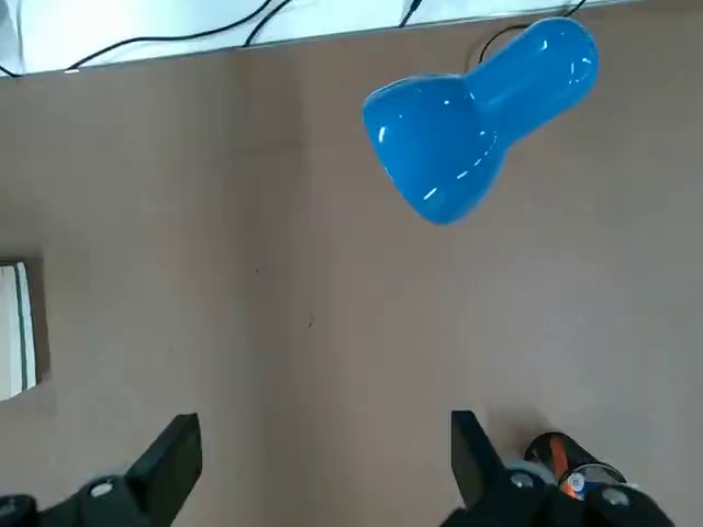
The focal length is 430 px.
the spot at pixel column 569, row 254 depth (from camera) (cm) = 57
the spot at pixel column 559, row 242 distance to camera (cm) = 57
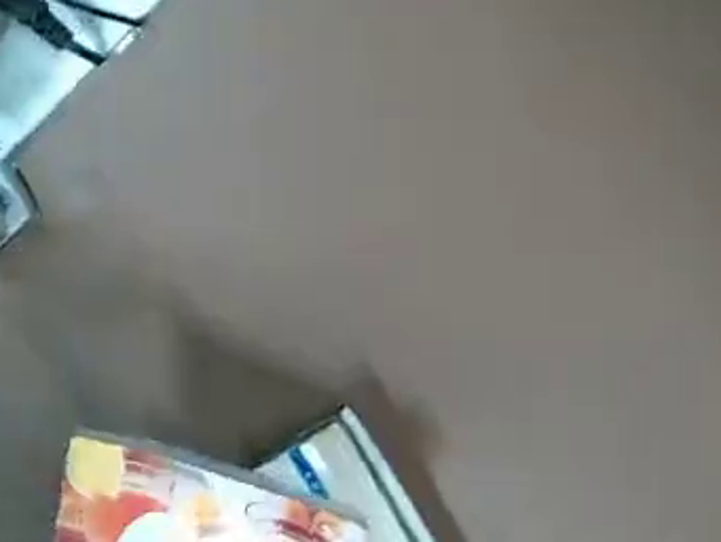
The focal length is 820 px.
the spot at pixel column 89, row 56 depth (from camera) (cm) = 52
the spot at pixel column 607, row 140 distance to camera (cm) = 40
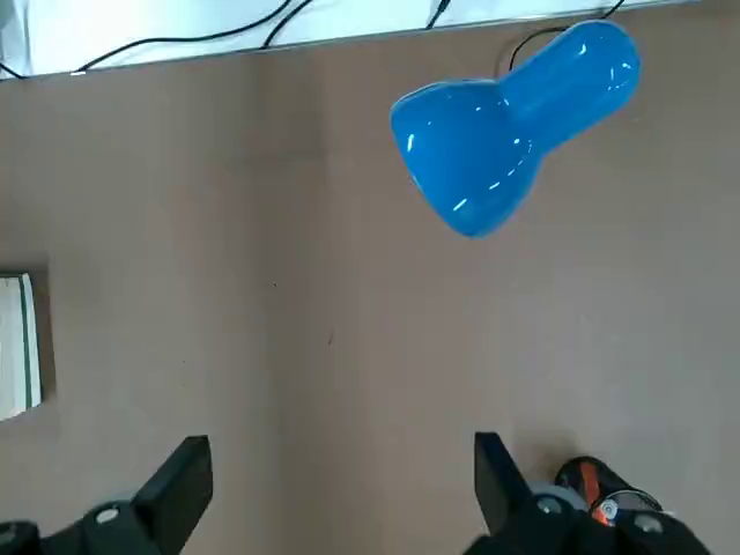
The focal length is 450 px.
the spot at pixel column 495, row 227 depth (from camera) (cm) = 30
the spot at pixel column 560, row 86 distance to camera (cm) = 25
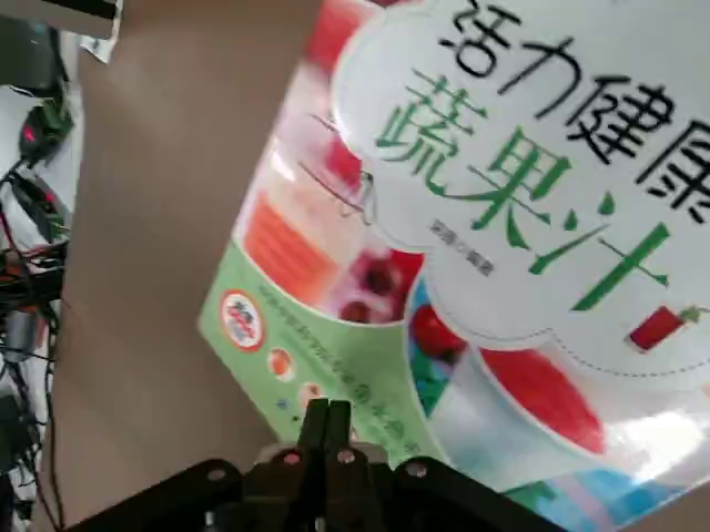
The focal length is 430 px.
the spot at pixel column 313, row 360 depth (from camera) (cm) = 19
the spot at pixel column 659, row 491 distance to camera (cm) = 12
